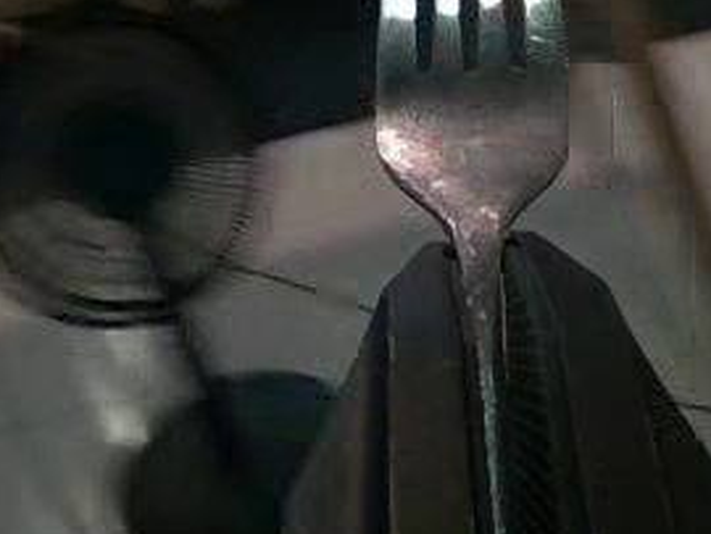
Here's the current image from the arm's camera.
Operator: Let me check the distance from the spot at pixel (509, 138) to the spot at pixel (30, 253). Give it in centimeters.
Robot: 94.9 centimeters.
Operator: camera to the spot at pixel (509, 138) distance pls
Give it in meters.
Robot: 0.117 meters.
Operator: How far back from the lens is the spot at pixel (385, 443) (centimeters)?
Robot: 8.0 centimeters.
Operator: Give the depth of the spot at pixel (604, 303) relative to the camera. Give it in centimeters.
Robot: 9.1 centimeters.
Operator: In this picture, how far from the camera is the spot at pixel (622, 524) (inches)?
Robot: 2.8 inches.
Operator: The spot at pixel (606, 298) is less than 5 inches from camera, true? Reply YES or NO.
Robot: YES.
